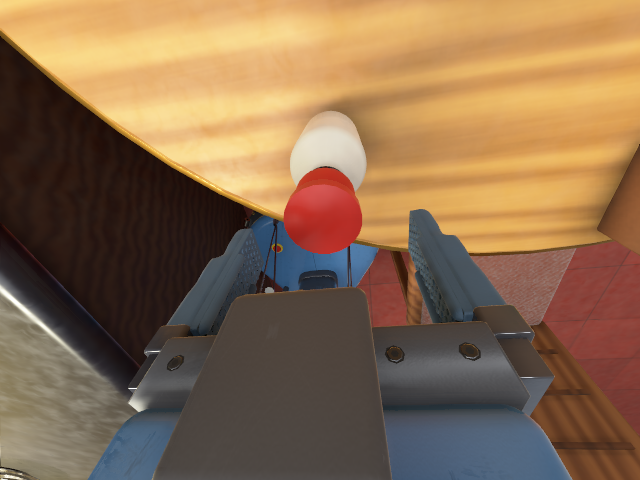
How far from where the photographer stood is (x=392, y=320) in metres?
1.68

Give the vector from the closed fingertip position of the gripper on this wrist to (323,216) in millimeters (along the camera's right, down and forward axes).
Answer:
(-5, -12, -25)

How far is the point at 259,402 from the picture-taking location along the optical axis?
0.04 meters

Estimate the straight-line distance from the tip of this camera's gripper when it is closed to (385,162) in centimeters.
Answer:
20.4

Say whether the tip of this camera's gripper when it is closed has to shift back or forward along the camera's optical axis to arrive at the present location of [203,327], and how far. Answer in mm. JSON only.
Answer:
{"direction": "back", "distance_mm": 62}

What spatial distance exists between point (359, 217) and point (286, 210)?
0.04 meters

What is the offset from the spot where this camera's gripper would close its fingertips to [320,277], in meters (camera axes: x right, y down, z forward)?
(-0.005, 0.163, 0.930)

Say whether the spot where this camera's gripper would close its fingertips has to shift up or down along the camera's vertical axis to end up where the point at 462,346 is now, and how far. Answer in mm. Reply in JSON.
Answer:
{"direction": "down", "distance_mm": 27}

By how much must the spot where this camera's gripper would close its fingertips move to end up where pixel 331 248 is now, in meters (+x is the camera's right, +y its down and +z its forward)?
(0.000, 0.006, -0.011)

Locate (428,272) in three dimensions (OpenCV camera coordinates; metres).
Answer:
(0.051, 0.015, 0.118)

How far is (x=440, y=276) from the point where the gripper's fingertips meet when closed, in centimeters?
7.4

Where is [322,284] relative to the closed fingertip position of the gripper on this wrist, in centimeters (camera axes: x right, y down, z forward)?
(0.4, 18.7, 89.2)

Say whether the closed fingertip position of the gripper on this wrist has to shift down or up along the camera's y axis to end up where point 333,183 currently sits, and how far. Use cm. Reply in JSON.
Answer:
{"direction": "up", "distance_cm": 2.9}

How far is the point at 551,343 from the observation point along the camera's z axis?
2.665 ft

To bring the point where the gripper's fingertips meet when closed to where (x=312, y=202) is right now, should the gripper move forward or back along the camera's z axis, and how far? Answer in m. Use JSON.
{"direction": "back", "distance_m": 0.027}

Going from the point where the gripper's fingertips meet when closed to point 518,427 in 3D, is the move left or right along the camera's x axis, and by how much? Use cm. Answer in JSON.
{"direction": "right", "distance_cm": 3.1}

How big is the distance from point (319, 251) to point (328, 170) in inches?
1.95

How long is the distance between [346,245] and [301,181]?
49mm

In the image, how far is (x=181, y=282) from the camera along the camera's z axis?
76.1 centimetres

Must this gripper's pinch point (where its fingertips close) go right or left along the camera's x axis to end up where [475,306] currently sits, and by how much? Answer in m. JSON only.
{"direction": "right", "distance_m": 0.044}
